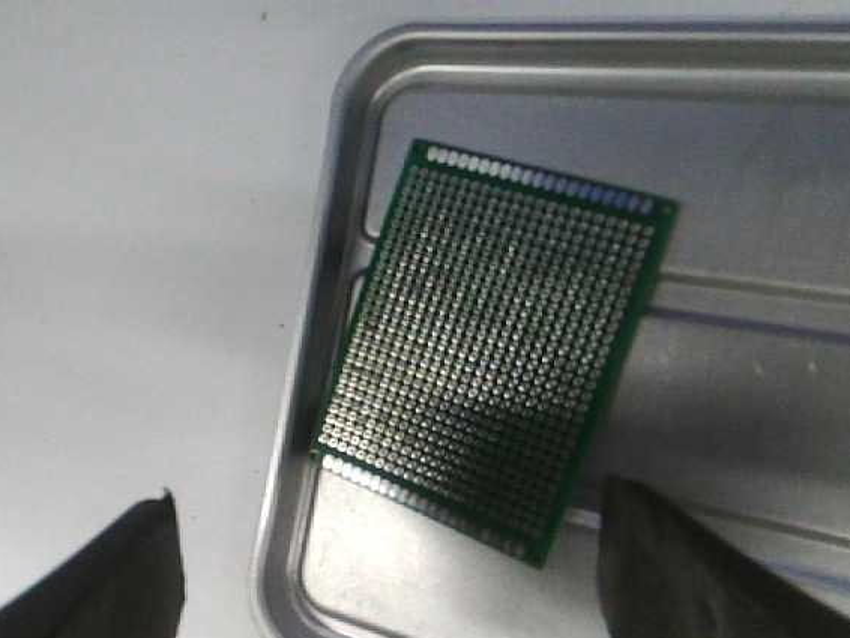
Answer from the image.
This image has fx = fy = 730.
In the gripper's forward direction, the gap from the tips to the tray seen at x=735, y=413 measures 26 mm.
The side of the gripper that the tray is on is the right.
From the hand camera's perspective, the tray is offset from the gripper centerline by 10 mm up.
